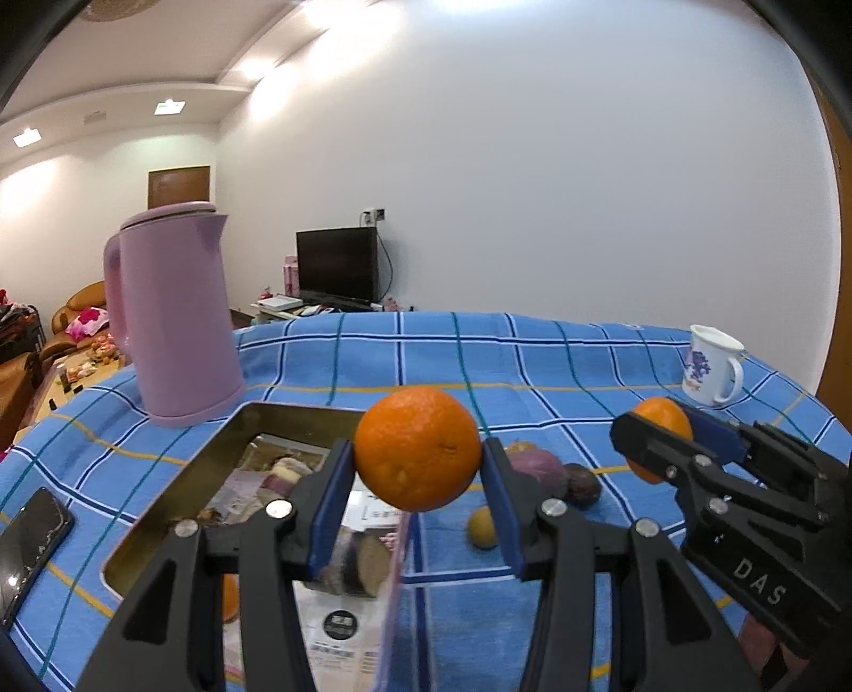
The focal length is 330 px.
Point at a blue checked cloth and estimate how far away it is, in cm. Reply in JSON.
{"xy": [551, 385], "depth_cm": 38.8}
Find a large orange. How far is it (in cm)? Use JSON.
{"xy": [418, 447], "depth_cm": 10.2}
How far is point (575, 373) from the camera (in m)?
0.412
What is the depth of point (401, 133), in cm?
154.3
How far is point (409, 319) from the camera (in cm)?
44.7
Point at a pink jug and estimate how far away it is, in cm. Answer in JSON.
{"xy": [164, 274], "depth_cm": 23.7}
